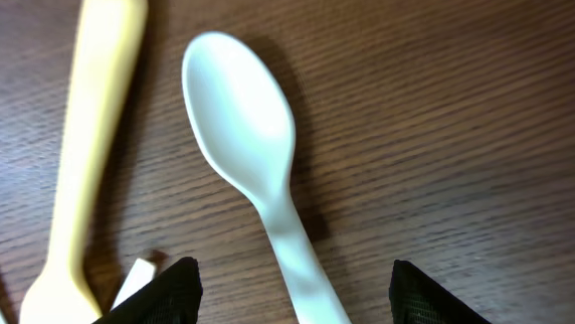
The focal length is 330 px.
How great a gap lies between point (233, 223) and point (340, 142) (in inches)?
1.98

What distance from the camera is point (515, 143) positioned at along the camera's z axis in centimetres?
11.7

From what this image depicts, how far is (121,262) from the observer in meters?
0.128

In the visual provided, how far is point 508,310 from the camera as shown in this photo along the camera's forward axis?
0.413ft

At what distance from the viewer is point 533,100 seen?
0.115m

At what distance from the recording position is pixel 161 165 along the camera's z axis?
0.122m

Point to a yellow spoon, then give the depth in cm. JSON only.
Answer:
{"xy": [86, 156], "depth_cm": 11.4}

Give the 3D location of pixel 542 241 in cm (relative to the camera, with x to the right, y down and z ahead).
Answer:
(9.7, 3.1, 12.2)

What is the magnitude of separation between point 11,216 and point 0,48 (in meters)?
0.063

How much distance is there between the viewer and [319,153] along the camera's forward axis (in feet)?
0.393

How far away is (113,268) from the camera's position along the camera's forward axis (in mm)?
128

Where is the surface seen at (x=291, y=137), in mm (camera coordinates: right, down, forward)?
(1, -8, 112)

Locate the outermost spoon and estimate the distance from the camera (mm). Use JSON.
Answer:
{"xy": [239, 116], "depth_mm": 113}

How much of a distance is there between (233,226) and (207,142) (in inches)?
1.35

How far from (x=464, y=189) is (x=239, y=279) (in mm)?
92

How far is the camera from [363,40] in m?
0.114
